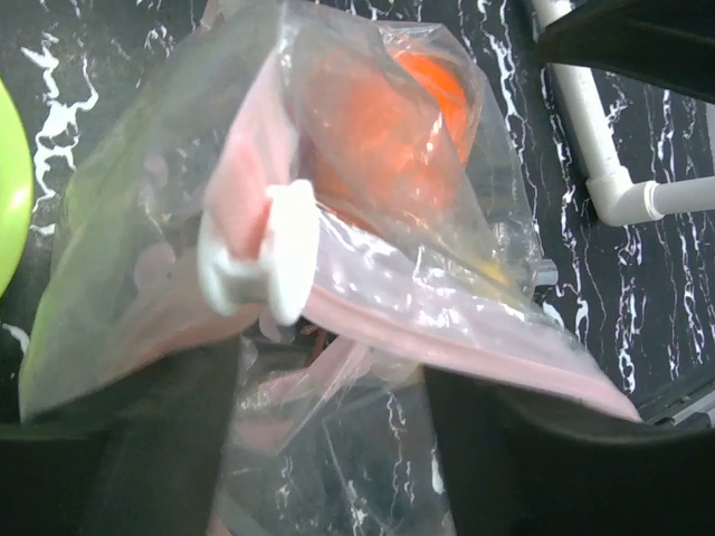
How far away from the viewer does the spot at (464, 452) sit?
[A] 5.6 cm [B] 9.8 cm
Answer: B
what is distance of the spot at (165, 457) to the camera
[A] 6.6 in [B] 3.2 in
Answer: B
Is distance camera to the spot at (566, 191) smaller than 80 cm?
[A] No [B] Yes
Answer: B
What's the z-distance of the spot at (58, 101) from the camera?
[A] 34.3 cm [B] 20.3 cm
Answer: B
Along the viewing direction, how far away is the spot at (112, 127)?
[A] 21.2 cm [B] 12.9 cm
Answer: A
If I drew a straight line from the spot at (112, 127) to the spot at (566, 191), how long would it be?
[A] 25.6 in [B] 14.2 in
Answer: B
